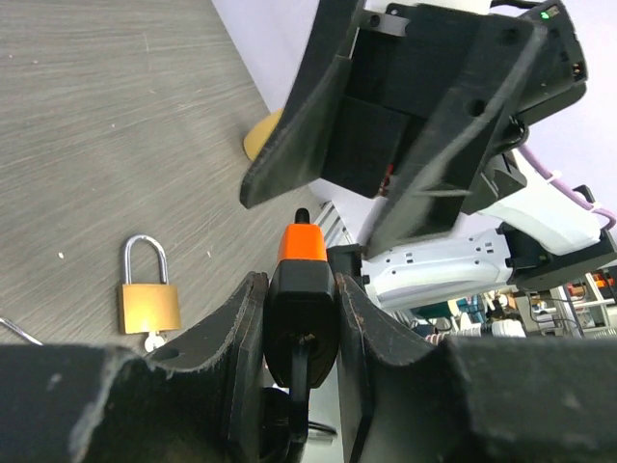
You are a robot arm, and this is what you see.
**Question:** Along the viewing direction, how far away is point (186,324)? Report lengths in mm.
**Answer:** 446 millimetres.

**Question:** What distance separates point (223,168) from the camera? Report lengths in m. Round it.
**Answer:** 0.59 metres.

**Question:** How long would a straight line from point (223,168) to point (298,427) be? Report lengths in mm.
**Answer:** 524 millimetres.

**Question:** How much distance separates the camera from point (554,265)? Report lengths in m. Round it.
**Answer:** 0.45 metres.

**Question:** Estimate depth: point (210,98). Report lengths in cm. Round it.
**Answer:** 62 centimetres.

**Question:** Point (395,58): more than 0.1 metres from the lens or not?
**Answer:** Yes.

